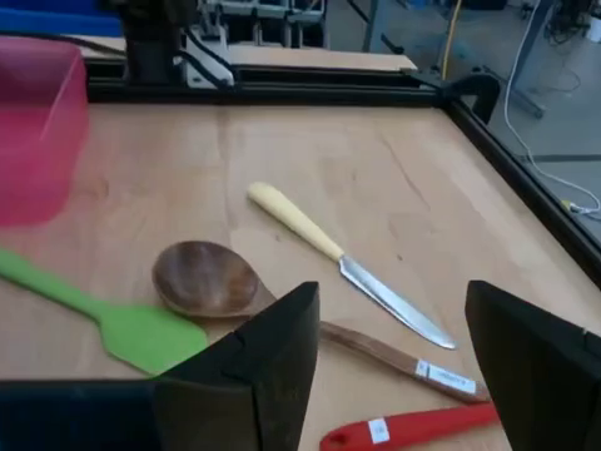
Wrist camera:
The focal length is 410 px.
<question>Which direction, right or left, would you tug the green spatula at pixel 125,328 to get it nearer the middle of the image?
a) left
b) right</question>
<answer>b</answer>
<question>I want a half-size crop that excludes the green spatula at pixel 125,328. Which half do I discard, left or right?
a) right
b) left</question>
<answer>b</answer>
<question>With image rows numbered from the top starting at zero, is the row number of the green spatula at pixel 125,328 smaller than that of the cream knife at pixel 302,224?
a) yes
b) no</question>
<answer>b</answer>
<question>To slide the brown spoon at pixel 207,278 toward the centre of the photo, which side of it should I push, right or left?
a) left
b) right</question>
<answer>a</answer>
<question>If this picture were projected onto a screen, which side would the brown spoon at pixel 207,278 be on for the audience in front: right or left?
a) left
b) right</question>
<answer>a</answer>
